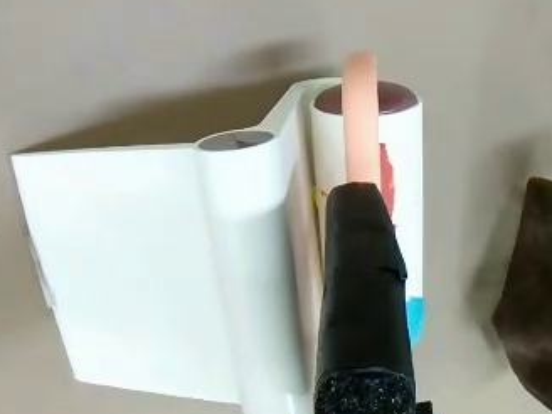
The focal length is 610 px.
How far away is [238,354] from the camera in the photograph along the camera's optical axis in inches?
7.66

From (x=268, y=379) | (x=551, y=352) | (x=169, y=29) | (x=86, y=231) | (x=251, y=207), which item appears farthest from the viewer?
(x=551, y=352)

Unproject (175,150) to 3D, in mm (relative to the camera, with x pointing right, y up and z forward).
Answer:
(-31, 18, 189)

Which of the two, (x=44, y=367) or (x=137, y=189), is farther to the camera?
(x=44, y=367)

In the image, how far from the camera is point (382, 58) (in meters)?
0.284

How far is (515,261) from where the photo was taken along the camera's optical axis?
1.177 feet

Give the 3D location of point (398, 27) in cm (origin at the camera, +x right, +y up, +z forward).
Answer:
(5.8, 8.8, 28.4)

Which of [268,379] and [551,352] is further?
[551,352]

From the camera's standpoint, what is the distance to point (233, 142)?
172 millimetres

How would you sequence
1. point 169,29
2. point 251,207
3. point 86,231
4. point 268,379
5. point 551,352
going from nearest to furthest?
1. point 251,207
2. point 268,379
3. point 86,231
4. point 169,29
5. point 551,352

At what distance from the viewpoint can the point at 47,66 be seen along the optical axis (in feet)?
0.712

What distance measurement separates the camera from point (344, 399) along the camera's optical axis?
107mm

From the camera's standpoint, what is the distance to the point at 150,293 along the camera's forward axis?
214mm

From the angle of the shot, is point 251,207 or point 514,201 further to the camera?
point 514,201

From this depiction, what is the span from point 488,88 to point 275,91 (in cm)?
13.2

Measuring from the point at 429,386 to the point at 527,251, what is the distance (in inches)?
4.13

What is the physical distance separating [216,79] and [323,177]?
0.078m

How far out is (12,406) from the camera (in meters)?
0.240

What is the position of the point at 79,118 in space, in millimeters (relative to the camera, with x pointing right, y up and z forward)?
(-76, 35, 228)

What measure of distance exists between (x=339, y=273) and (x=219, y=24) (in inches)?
5.80

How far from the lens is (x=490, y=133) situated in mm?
331

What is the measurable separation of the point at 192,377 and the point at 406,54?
18.3 cm

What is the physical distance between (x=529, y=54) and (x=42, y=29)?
0.862ft
